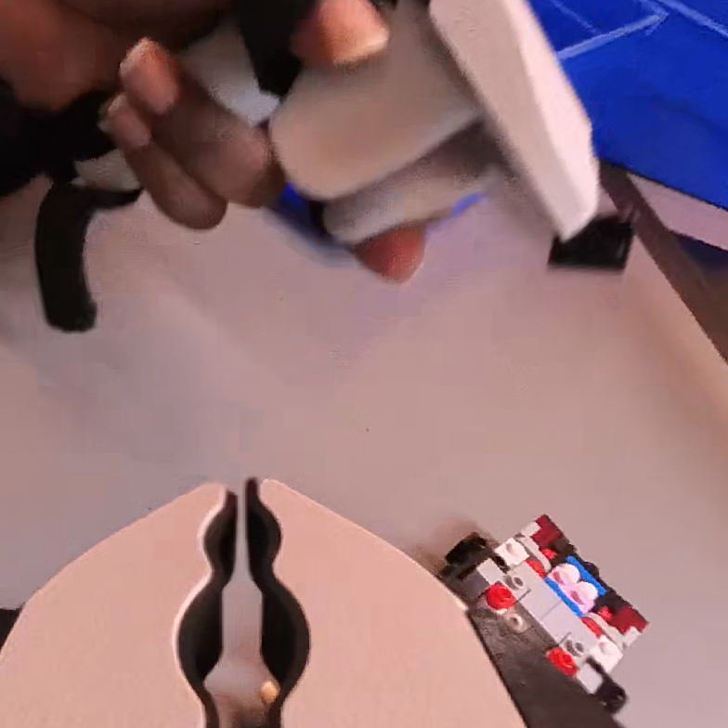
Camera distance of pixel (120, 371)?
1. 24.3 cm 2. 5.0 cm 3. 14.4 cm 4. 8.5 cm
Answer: 1. 24.3 cm
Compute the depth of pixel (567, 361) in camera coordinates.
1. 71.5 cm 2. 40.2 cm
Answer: 2. 40.2 cm
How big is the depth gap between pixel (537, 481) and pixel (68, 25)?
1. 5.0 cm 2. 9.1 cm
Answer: 2. 9.1 cm
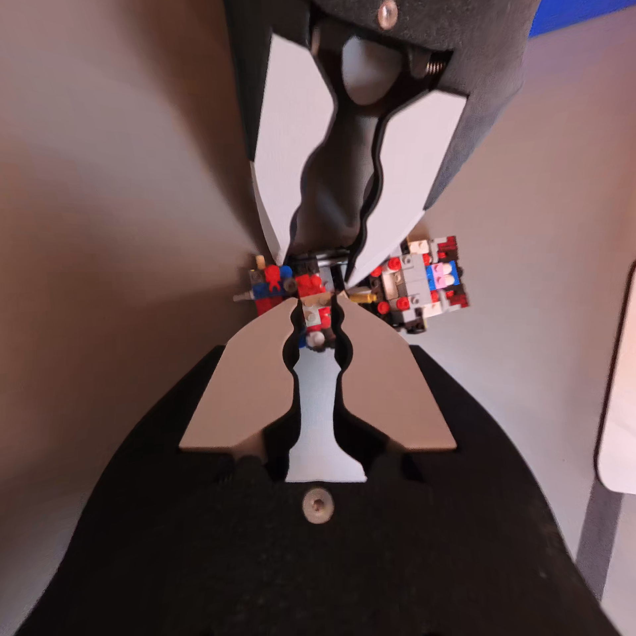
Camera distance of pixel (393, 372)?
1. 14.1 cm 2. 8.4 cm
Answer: 2. 8.4 cm
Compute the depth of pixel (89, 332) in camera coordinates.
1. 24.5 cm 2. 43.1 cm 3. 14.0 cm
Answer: 3. 14.0 cm
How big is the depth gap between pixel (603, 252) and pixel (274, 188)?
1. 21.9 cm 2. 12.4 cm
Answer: 2. 12.4 cm
